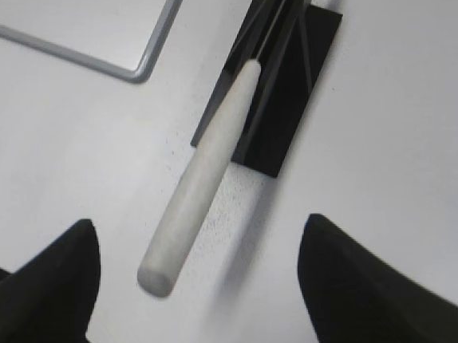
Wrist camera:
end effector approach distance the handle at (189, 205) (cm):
6
